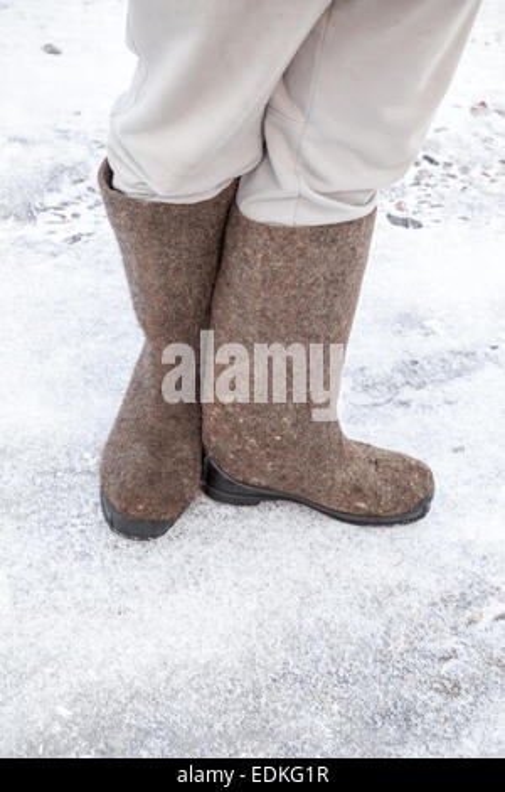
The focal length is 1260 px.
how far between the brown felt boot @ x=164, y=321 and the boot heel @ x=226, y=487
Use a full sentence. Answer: The straight-line distance between the brown felt boot @ x=164, y=321 and the boot heel @ x=226, y=487 is 0.8 ft.
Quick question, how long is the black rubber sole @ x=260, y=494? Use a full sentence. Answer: Tip to tip, the black rubber sole @ x=260, y=494 measures about 0.9 ft.
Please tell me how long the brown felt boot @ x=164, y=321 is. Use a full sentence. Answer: The maximum extent of the brown felt boot @ x=164, y=321 is roughly 1.3 ft.
